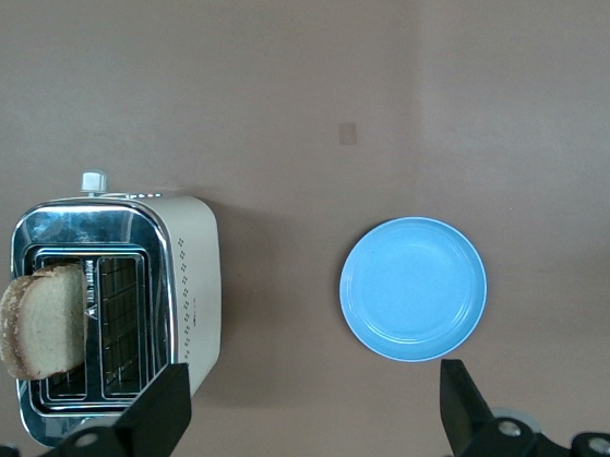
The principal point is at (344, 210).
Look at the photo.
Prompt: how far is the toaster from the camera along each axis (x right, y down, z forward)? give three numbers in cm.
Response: (-18.6, 3.9, 39.6)

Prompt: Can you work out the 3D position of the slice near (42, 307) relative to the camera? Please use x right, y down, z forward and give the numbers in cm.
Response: (-27.0, 8.6, 37.3)

